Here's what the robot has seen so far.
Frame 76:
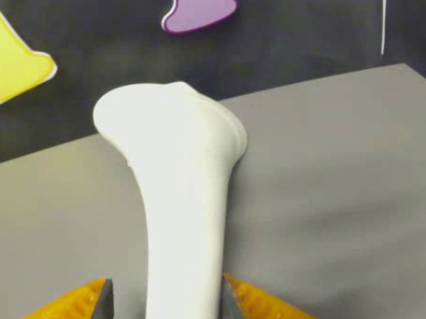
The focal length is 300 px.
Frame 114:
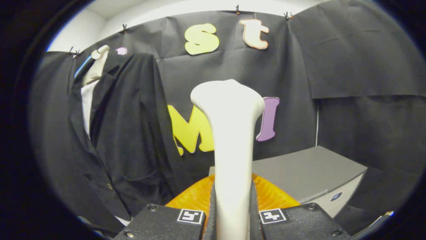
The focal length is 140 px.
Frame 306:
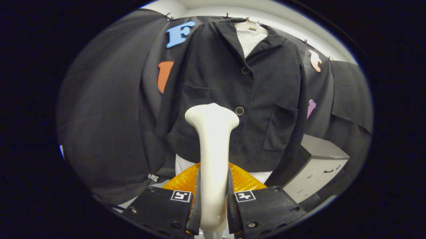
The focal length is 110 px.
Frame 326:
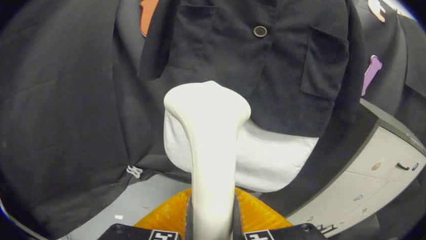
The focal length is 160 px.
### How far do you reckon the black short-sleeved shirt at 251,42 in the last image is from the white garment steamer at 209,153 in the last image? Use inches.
9.1 in

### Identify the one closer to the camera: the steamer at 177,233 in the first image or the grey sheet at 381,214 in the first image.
the steamer

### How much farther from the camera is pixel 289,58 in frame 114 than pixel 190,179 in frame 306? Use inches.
24.4 in

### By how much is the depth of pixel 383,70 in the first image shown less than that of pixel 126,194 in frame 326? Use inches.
29.7 in

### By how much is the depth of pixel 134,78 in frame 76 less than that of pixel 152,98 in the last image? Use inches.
14.9 in

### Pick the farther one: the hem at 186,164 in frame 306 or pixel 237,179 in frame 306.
the hem at 186,164 in frame 306

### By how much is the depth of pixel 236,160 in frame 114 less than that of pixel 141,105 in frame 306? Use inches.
21.3 in

